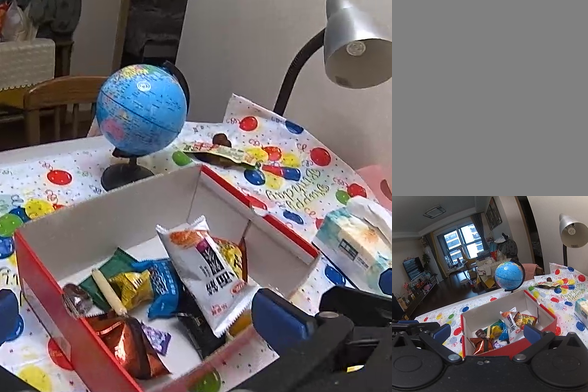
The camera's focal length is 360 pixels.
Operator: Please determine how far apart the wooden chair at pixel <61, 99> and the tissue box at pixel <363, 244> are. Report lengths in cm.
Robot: Approximately 78.7 centimetres.
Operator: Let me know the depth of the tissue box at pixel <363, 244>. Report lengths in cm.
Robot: Approximately 51.7 centimetres.
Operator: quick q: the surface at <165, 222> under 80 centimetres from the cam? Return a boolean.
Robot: True
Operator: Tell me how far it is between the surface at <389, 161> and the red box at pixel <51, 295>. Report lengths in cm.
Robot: Approximately 80.6 centimetres.
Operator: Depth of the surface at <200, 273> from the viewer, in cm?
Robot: Approximately 38.2 centimetres.
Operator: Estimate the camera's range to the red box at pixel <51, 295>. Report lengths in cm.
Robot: Approximately 30.1 centimetres.
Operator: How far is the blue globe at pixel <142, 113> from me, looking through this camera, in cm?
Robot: Approximately 48.3 centimetres.
